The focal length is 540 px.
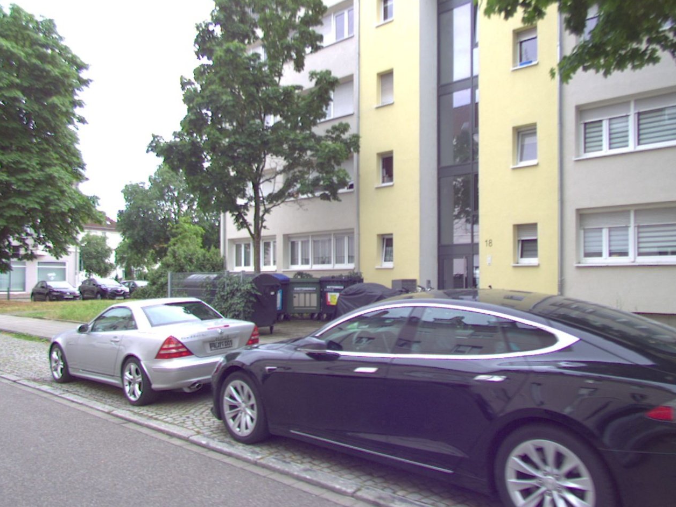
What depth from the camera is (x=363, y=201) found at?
1907 centimetres

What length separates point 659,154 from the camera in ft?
42.9

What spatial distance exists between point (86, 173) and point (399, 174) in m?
21.9

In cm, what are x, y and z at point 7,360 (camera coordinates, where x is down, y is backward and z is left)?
(207, -1058, 656)

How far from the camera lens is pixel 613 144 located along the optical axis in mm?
14110

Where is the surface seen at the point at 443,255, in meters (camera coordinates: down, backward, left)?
(0.07, -18.15, -3.57)

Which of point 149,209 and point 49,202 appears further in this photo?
point 149,209

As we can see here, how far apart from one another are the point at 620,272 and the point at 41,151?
27664mm

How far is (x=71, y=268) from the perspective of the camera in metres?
47.2

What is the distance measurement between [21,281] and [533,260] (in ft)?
142

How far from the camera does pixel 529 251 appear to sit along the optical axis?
15.5 meters

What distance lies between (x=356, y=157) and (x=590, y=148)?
7803 mm

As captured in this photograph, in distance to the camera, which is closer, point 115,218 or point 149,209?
point 149,209

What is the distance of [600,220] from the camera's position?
46.4ft

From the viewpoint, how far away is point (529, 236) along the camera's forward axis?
15372 millimetres

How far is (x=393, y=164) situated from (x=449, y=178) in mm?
2239

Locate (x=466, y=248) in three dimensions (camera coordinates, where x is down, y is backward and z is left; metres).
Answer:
(-0.16, -17.57, -4.20)

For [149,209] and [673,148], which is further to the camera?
[149,209]

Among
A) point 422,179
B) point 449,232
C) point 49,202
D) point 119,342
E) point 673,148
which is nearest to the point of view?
point 119,342

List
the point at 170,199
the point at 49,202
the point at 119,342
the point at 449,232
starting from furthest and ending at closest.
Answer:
the point at 170,199 > the point at 49,202 > the point at 449,232 > the point at 119,342

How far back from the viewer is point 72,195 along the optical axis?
89.6ft

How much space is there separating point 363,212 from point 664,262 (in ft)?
30.9

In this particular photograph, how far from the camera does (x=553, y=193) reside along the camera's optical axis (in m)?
14.7
